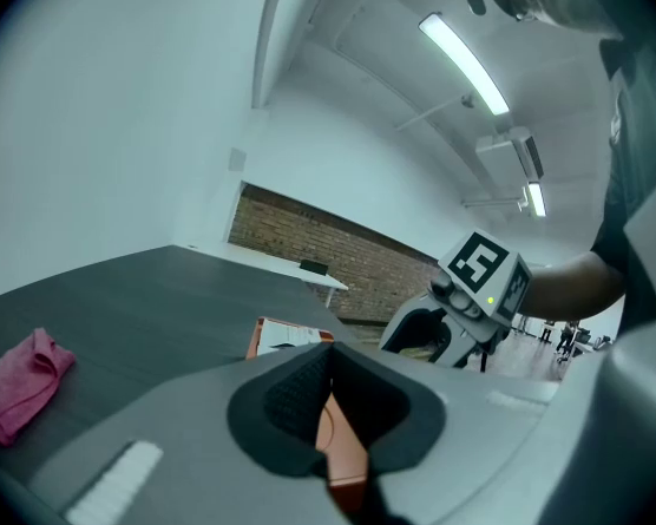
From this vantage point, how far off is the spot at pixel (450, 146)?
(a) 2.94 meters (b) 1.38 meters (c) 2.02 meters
c
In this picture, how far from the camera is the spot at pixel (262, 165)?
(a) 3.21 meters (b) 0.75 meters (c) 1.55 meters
c
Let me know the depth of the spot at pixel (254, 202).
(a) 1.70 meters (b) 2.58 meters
a
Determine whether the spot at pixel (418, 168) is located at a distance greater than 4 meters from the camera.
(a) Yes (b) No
b
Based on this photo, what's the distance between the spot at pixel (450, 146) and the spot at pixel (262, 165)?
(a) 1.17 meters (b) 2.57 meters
b
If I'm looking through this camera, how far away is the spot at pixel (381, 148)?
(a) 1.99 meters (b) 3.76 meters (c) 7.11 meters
a
